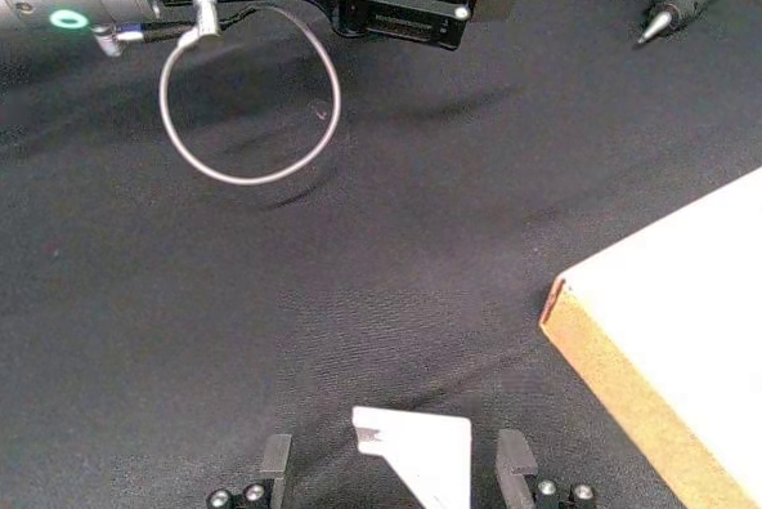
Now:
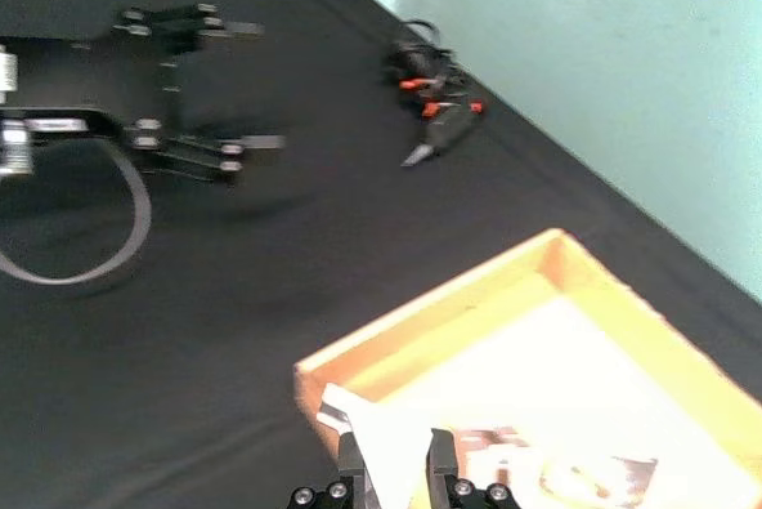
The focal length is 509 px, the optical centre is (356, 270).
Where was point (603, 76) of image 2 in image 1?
out of view
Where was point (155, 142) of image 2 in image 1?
out of view
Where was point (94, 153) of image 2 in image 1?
[261, 56]
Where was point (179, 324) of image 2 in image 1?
[378, 235]
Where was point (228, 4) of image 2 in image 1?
out of view
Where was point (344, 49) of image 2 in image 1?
out of view
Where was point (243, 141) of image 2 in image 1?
out of view
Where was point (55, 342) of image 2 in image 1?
[242, 255]
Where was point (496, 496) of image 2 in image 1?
on the gripper
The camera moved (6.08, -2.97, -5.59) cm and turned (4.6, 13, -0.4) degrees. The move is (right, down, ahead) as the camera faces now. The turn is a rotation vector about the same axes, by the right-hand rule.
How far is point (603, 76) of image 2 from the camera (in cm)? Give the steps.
Match in image 1: out of view, so can't triangulate
Estimated depth ~ 69.6 cm
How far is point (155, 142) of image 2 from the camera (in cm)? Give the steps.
Match in image 1: out of view, so can't triangulate
Estimated depth ~ 25.0 cm
